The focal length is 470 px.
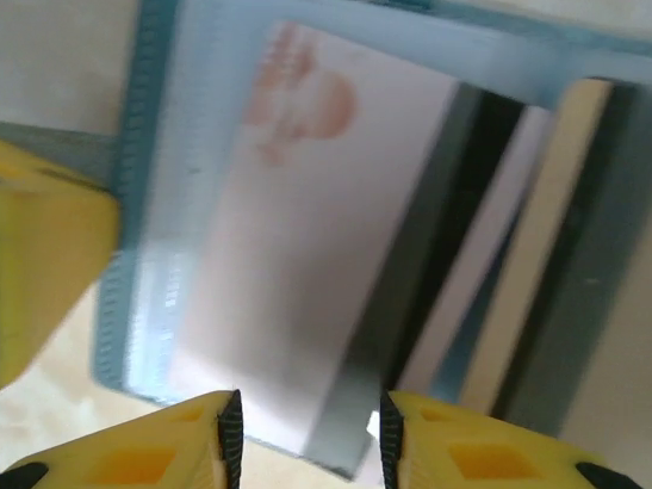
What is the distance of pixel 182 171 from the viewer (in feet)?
0.34

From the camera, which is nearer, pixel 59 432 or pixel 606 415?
pixel 606 415

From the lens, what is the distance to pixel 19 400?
149 mm

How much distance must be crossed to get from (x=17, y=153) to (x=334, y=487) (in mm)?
112

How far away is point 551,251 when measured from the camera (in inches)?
3.34

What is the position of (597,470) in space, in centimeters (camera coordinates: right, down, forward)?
(3.6, 3.0, 6.3)

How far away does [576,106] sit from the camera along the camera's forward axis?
78 millimetres

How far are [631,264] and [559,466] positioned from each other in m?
0.05

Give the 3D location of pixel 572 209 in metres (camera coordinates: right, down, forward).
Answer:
(0.043, -0.006, 0.083)

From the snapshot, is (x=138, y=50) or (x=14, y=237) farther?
(x=138, y=50)

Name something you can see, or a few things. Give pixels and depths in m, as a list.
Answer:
- whitish credit card (309, 220): 0.097 m
- tan card (538, 243): 0.084 m

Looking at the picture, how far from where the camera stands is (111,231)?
0.344 feet

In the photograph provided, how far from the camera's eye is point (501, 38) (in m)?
0.08

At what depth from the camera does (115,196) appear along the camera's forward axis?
0.11 metres

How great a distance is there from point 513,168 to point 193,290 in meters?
0.07

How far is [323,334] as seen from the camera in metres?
0.10

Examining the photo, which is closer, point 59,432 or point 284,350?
point 284,350

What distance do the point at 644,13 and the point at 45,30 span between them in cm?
13.3
